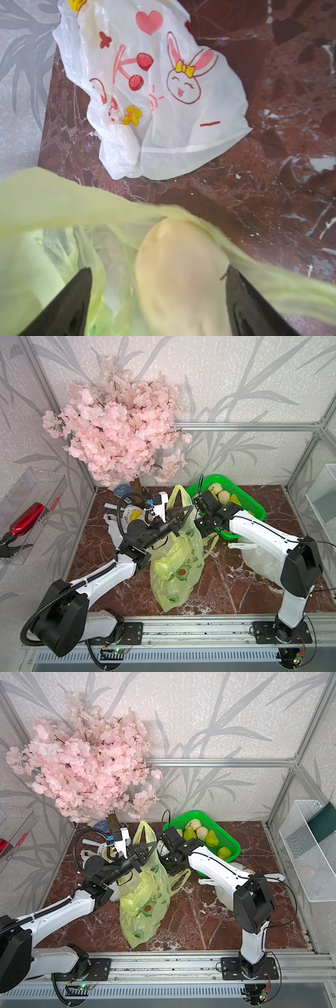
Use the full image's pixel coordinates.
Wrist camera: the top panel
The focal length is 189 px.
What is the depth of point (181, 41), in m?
0.199
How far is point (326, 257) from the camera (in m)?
0.184
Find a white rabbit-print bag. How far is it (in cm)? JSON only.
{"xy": [156, 87], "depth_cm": 24.5}
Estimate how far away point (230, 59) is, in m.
0.224
